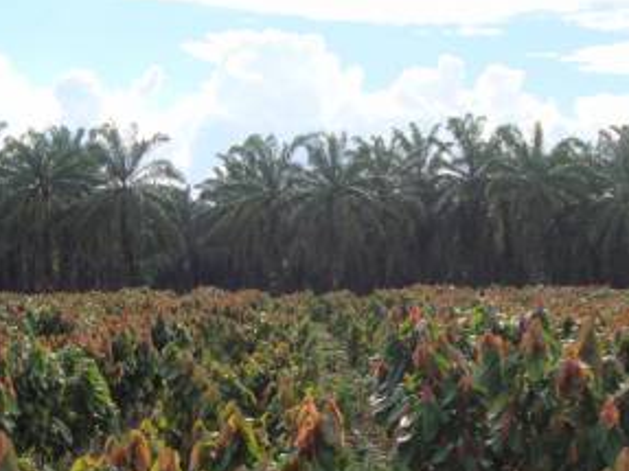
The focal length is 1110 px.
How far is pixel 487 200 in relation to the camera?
47.8 meters

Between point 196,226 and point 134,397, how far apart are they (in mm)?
44400

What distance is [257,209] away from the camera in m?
49.1

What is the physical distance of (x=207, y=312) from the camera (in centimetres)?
1703

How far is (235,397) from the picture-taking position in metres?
7.91

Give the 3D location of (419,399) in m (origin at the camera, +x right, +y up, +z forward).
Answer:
(0.59, -0.93, 6.31)

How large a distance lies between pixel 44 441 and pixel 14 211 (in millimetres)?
37100

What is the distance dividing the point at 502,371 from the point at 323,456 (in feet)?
8.96

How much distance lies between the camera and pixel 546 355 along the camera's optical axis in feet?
20.2

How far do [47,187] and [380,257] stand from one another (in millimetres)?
15579

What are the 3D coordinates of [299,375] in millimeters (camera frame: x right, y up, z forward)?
(-126, -1131, 8908)

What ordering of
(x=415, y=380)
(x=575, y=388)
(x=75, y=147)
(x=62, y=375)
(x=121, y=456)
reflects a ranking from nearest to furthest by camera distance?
1. (x=121, y=456)
2. (x=575, y=388)
3. (x=415, y=380)
4. (x=62, y=375)
5. (x=75, y=147)

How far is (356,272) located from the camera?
166 ft

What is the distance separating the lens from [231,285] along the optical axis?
183 ft

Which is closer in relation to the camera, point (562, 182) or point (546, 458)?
point (546, 458)

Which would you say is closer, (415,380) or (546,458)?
(546,458)

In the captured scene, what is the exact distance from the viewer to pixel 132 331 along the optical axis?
38.0 feet

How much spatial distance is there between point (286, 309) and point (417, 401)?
13.7 m

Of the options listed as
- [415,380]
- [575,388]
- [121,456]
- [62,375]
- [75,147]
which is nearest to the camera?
[121,456]

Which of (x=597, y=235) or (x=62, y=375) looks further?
(x=597, y=235)

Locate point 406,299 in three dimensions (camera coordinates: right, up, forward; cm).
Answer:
(174, -122, 2125)

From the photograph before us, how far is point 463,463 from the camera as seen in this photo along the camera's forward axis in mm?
6144

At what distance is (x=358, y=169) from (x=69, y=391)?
40062 mm
